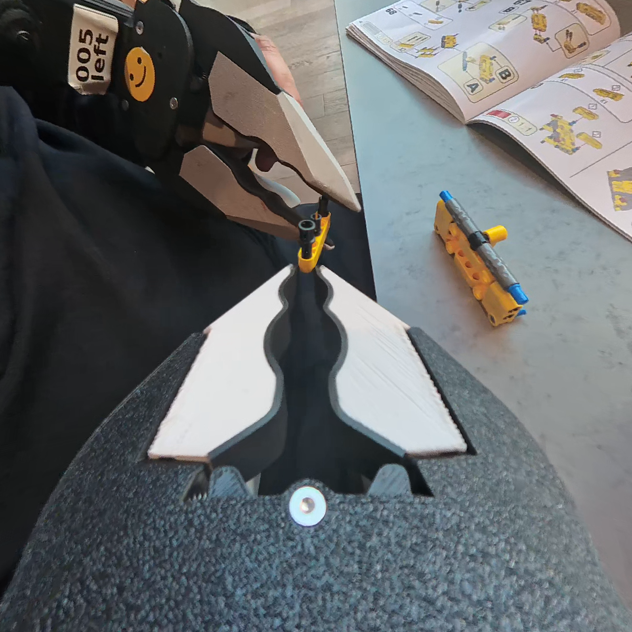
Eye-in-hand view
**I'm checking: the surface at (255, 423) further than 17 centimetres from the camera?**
Nope.

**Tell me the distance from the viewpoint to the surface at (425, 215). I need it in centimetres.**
About 20.2 centimetres from the camera.

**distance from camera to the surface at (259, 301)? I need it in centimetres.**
The surface at (259, 301) sits about 10.9 centimetres away.

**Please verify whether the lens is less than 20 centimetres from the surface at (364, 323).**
Yep.

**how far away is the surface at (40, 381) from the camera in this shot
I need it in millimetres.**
Its depth is about 139 millimetres.

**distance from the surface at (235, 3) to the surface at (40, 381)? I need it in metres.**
approx 2.871 metres

